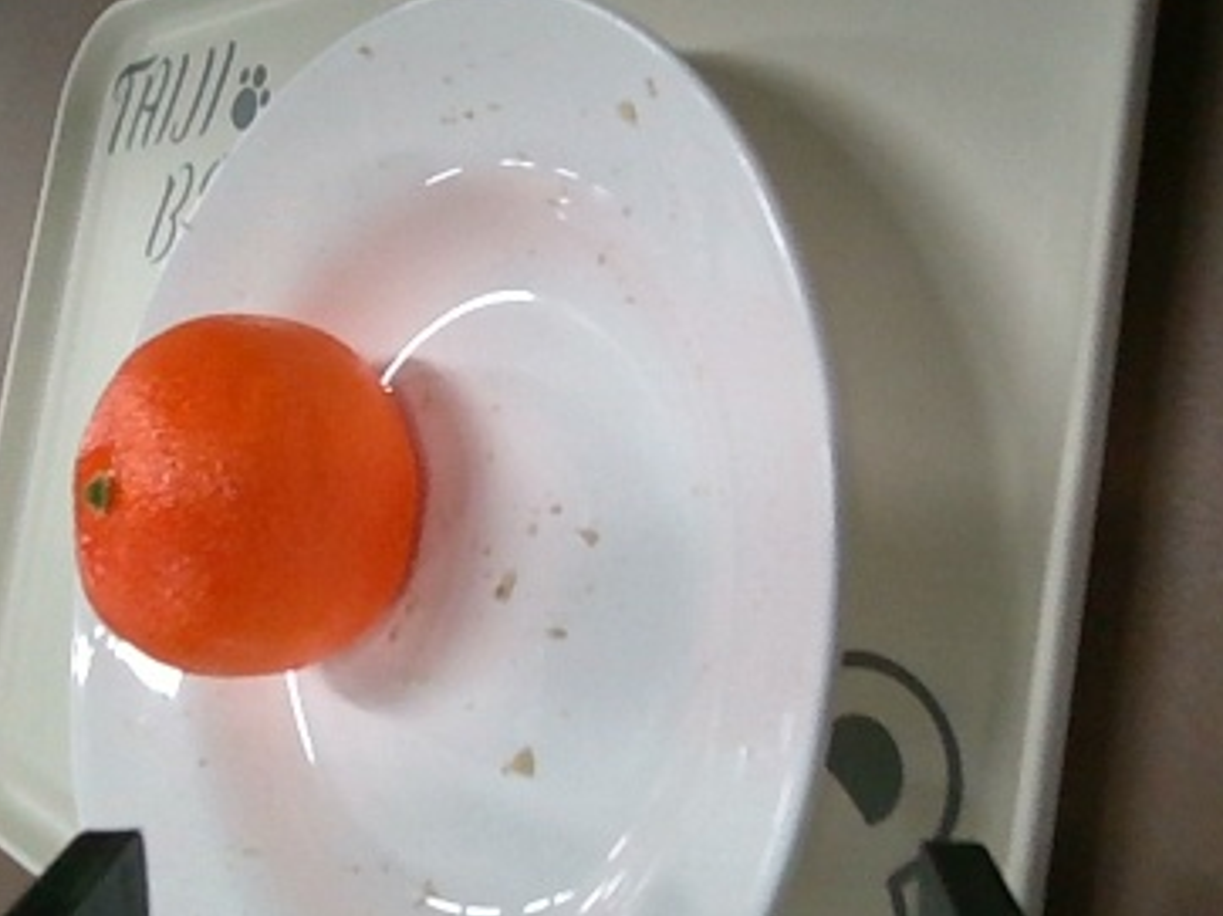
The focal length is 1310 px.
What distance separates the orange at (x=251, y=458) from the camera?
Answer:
24.8 centimetres
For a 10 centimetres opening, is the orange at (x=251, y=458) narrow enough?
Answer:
yes
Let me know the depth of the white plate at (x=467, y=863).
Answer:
25.5 centimetres
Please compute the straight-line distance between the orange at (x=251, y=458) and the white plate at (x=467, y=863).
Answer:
8.9 centimetres
